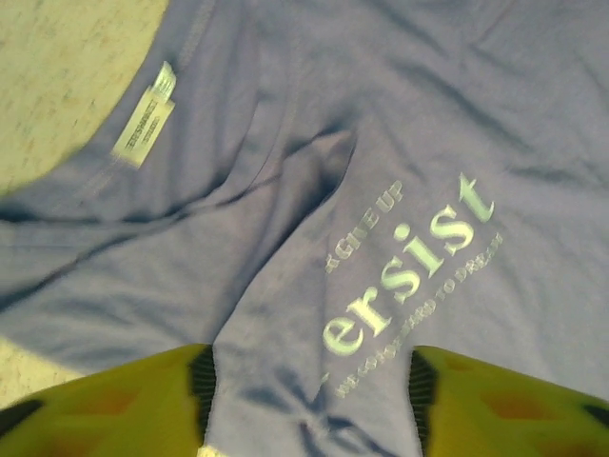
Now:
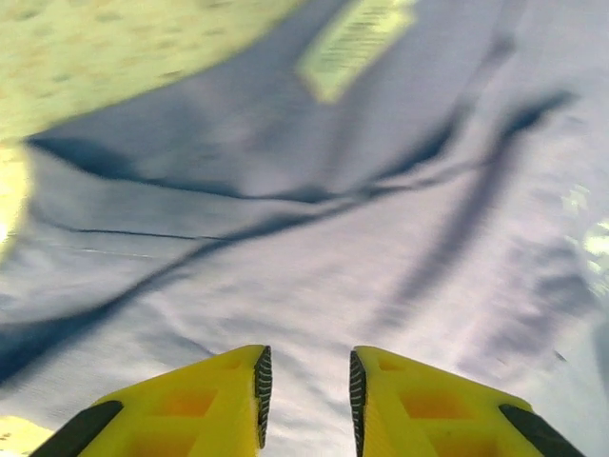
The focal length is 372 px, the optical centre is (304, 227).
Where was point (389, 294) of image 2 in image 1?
hidden
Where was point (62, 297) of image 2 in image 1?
out of view
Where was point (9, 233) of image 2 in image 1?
out of view
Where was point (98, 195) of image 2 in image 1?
out of view
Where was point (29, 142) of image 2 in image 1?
out of view
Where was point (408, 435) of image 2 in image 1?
on the gripper
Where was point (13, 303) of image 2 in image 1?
out of view
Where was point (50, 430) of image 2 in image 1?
out of view
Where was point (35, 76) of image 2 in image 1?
out of view
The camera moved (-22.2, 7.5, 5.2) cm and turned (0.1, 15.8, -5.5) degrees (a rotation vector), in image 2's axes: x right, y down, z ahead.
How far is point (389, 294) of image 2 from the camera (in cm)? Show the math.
Same point in image 1: hidden, so can't triangulate
Estimated depth ≈ 16.6 cm
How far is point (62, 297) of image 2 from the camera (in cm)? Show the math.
Same point in image 1: out of view, so can't triangulate
Estimated depth ≈ 11.2 cm
